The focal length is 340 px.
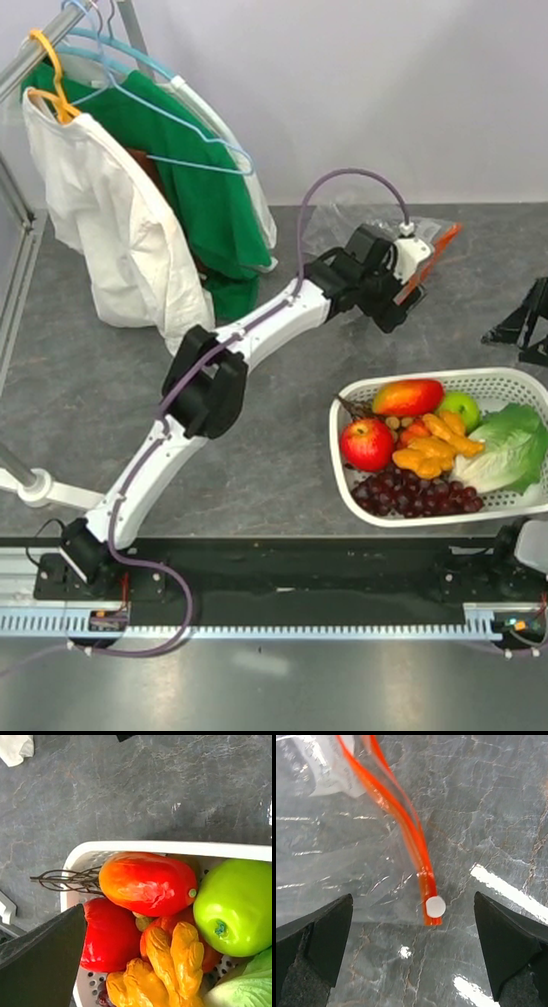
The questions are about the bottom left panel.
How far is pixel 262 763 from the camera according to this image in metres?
0.289

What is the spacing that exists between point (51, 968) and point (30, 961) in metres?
0.016

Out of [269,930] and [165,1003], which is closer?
[269,930]

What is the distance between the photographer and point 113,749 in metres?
0.427

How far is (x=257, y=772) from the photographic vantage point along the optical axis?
29.3 cm

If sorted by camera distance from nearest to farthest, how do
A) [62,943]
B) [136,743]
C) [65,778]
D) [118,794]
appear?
[62,943] < [136,743] < [118,794] < [65,778]

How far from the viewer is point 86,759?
47.0 cm

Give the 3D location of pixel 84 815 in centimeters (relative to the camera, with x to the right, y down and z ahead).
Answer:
(-7.0, -7.9, 49.4)

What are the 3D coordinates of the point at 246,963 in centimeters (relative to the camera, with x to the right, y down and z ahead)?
(9.2, 7.7, 27.5)

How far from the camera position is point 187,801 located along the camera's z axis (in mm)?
357

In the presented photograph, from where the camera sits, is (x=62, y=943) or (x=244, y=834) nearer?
(x=62, y=943)

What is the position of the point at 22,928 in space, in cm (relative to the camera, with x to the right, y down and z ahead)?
(-22.0, 11.3, 71.1)

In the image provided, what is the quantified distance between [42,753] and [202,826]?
31.7 centimetres

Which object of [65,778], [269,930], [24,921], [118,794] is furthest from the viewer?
[24,921]

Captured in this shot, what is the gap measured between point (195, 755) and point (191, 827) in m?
0.074

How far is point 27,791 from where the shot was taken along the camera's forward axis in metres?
0.600

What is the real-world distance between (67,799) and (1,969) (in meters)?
0.456

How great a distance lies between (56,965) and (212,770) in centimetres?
26.7

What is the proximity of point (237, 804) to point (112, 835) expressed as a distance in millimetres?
192

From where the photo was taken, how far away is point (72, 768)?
1.622 ft

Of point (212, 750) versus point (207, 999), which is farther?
point (212, 750)

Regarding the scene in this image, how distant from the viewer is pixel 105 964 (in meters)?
0.357

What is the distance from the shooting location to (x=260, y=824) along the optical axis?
301mm
